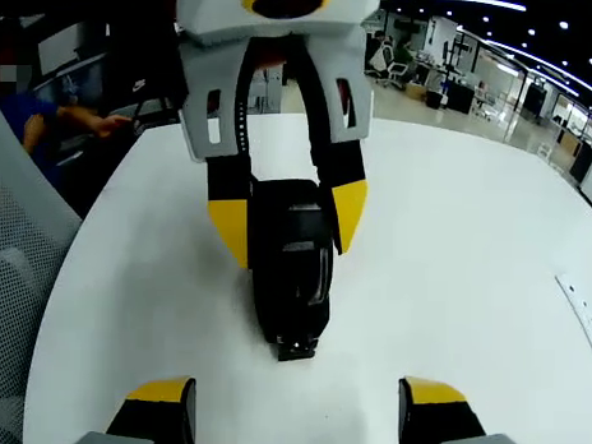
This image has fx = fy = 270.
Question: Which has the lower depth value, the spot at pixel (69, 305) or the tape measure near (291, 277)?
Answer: It's the tape measure near (291, 277).

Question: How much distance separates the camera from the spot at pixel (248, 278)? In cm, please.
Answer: 20.5 cm or so.

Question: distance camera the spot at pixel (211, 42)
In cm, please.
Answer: Approximately 9.6 cm.

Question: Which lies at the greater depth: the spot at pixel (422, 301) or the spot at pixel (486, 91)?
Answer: The spot at pixel (486, 91) is the farther one.

